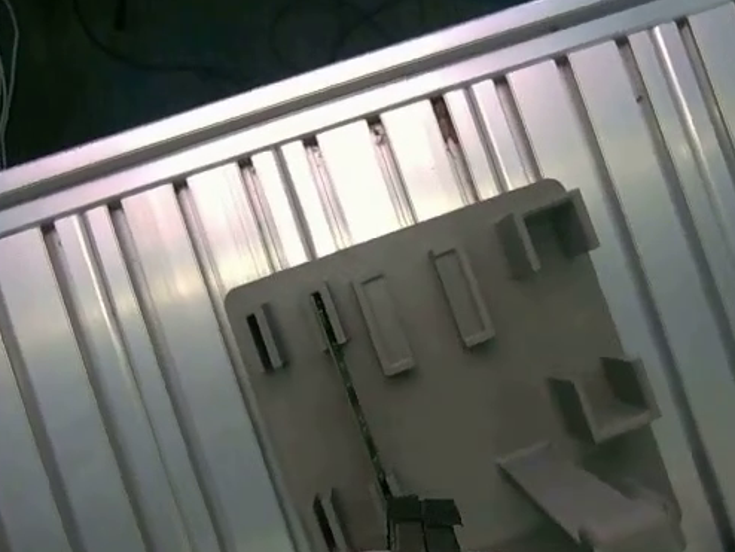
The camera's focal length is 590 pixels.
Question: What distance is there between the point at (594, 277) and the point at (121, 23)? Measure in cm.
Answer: About 118.2 cm, straight-line.

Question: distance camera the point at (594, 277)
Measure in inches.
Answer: Maybe 13.3 in.

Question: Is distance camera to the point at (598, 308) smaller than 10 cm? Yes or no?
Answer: No

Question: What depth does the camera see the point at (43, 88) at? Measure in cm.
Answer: The depth is 119.1 cm.

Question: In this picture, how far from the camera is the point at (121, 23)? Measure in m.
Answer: Roughly 1.201 m.

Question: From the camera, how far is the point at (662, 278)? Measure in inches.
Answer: Maybe 13.6 in.

